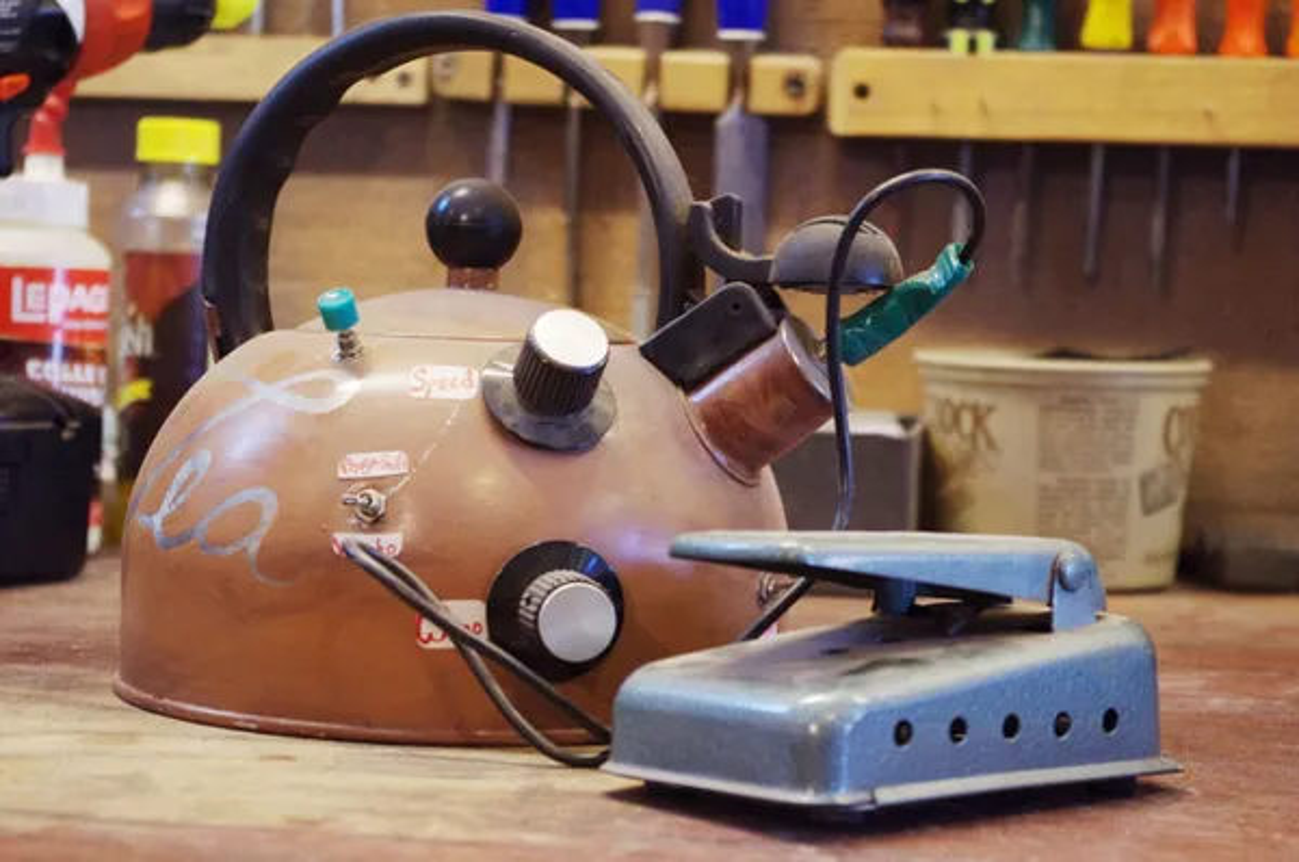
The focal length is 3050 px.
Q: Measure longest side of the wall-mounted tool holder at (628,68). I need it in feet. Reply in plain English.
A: Maybe 0.6 ft.
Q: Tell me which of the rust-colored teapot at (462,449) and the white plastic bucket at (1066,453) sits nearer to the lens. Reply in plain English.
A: The rust-colored teapot is in front.
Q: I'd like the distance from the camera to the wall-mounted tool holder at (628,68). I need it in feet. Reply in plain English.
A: Around 4.9 ft.
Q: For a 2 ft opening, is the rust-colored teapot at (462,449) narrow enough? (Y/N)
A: Y
